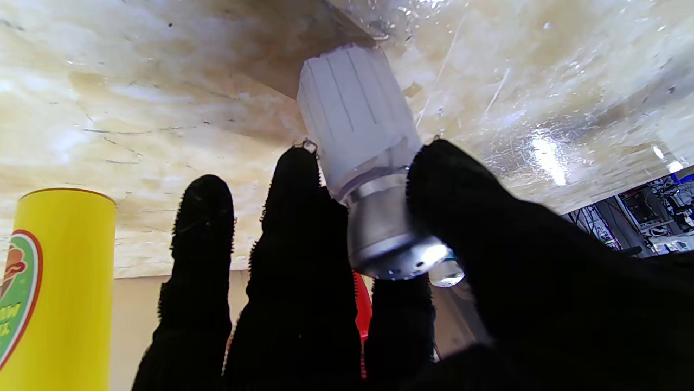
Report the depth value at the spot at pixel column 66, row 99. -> 116 mm.
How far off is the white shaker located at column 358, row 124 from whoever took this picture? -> 107 mm.
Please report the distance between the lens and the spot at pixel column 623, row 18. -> 151 mm.
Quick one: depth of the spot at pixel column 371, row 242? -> 91 mm.
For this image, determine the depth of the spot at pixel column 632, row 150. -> 363 mm.
